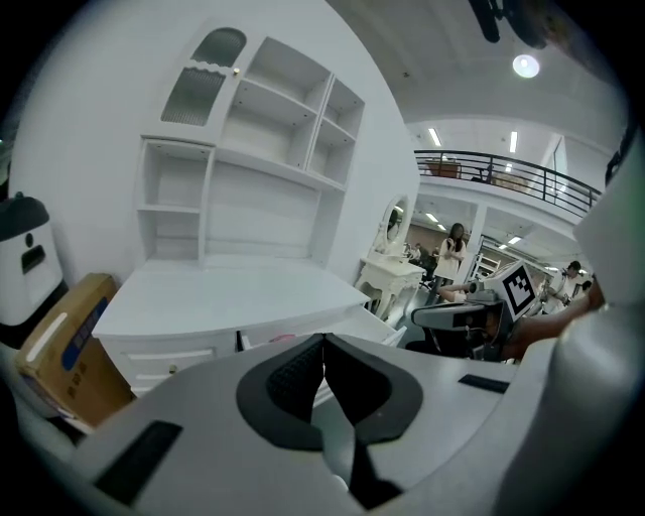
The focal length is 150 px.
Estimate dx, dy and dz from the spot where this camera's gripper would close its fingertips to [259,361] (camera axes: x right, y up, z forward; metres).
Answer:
(-0.038, 0.003, -0.046)

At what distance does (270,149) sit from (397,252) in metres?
1.880

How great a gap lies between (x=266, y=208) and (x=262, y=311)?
649mm

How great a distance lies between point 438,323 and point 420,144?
6150 mm

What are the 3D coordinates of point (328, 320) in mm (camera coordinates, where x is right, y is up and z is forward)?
(32, -283, 670)

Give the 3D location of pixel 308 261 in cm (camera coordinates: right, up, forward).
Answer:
(-8.6, -1.5, 107.6)

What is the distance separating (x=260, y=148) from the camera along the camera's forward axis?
712 mm

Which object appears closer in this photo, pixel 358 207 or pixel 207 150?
pixel 207 150

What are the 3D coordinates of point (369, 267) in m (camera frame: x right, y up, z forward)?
(0.518, -0.088, 1.593)

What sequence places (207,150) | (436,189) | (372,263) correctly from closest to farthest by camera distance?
1. (207,150)
2. (372,263)
3. (436,189)

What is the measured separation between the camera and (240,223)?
80.8cm

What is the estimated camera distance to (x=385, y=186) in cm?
147.0

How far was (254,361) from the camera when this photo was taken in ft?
0.208

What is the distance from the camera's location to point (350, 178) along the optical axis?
2.779 ft

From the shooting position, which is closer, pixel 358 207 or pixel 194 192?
pixel 194 192

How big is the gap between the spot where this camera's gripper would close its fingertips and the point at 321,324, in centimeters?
58.6

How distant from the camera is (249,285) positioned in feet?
1.869

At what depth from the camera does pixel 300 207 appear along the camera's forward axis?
995 millimetres

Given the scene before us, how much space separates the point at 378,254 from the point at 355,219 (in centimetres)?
54.0

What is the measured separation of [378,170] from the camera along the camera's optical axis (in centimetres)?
132.0

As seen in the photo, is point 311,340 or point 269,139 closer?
point 311,340

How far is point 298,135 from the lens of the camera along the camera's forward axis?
28.36 inches

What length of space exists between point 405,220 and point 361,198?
3.472ft

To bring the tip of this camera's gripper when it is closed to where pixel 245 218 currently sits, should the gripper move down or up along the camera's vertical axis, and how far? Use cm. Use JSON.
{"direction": "up", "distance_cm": 29.3}

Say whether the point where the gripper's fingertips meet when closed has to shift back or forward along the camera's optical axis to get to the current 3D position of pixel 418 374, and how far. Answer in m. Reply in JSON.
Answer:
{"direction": "back", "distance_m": 0.062}

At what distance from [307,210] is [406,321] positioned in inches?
81.98

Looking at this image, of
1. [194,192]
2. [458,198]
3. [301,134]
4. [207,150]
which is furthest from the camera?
[458,198]
